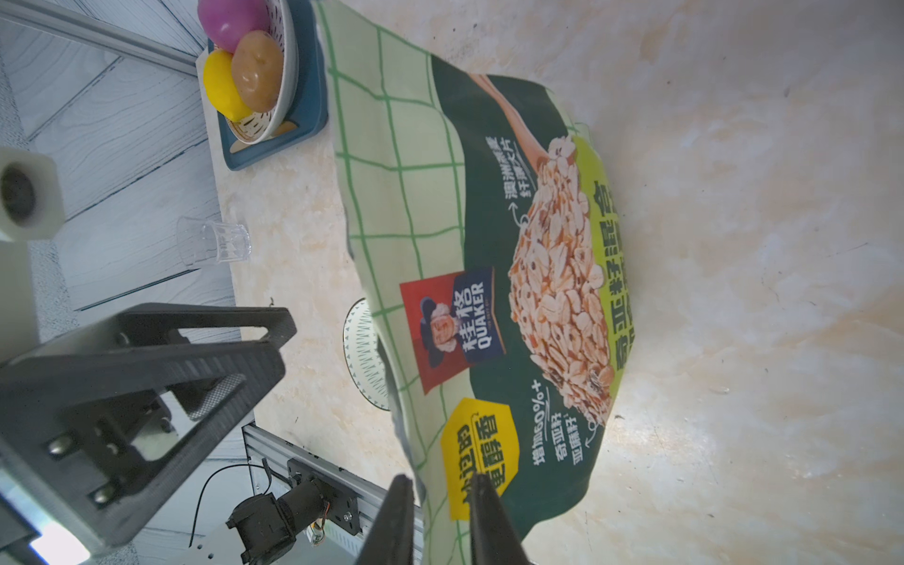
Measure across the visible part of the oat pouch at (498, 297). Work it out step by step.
True size: about 18.4 cm
Edges: (443, 61), (550, 517)
Size in pixels = sqrt((550 - 443)^2 + (517 - 61)^2) = 468 px
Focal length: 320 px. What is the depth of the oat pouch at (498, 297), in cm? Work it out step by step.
Depth = focal length * true size / size in pixels = 320 * 18.4 / 468 = 12.6 cm
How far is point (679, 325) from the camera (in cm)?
22.6
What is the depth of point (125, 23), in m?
0.51
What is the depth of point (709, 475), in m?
0.23
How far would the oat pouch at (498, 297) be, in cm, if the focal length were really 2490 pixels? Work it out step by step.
Depth = focal length * true size / size in pixels = 2490 * 18.4 / 468 = 97.9 cm
